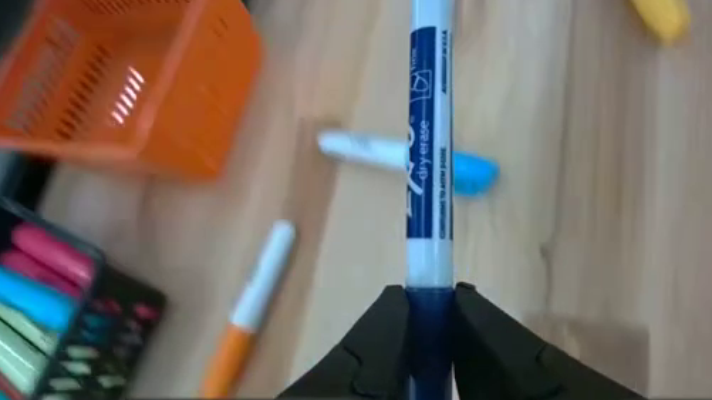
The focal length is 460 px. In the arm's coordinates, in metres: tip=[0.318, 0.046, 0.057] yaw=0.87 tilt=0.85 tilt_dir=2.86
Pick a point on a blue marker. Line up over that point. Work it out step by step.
Blue marker: pixel (429, 168)
Spot straight below the gripper: (432, 309)
Gap right in the image ≈ 0.008 m
Gap up in the image ≈ 0.026 m
Image right, in the arm's axes = (cos(yaw), sin(yaw)) = (cos(0.87), sin(0.87)) = (0.645, 0.764)
Image up, in the arm's axes = (-sin(yaw), cos(yaw)) = (-0.764, 0.645)
Move = gap right * image right + gap up * image up = 0.008 * (0.645, 0.764) + 0.026 * (-0.764, 0.645) = (-0.015, 0.023) m
Goal = tip + move = (0.318, 0.046) + (-0.015, 0.023) = (0.303, 0.069) m
Distance to move = sqrt((-0.015)^2 + 0.023^2) = 0.027 m
Lined up before moving (within 0.02 m)? 0.027 >= 0.02, so no
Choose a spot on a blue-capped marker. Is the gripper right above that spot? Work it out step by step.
Blue-capped marker: pixel (356, 147)
Spot straight below the gripper: (432, 309)
Gap right in the image ≈ -0.051 m
Gap up in the image ≈ 0.090 m
Image right, in the arm's axes = (cos(yaw), sin(yaw)) = (cos(0.87), sin(0.87)) = (0.645, 0.764)
Image up, in the arm's axes = (-sin(yaw), cos(yaw)) = (-0.764, 0.645)
Move = gap right * image right + gap up * image up = -0.051 * (0.645, 0.764) + 0.090 * (-0.764, 0.645) = (-0.102, 0.019) m
Goal = tip + move = (0.318, 0.046) + (-0.102, 0.019) = (0.216, 0.065) m
Distance to move = sqrt((-0.102)^2 + 0.019^2) = 0.104 m
Lined up (within 0.02 m)? 0.104 >= 0.02, so no
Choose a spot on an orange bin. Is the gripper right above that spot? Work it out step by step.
Orange bin: pixel (122, 81)
Spot straight below the gripper: (432, 309)
Gap right in the image ≈ -0.230 m
Gap up in the image ≈ 0.188 m
Image right, in the arm's axes = (cos(yaw), sin(yaw)) = (cos(0.87), sin(0.87)) = (0.645, 0.764)
Image up, in the arm's axes = (-sin(yaw), cos(yaw)) = (-0.764, 0.645)
Move = gap right * image right + gap up * image up = -0.230 * (0.645, 0.764) + 0.188 * (-0.764, 0.645) = (-0.292, -0.054) m
Goal = tip + move = (0.318, 0.046) + (-0.292, -0.054) = (0.026, -0.008) m
Distance to move = sqrt((-0.292)^2 + (-0.054)^2) = 0.297 m
Lined up (within 0.02 m)? 0.297 >= 0.02, so no
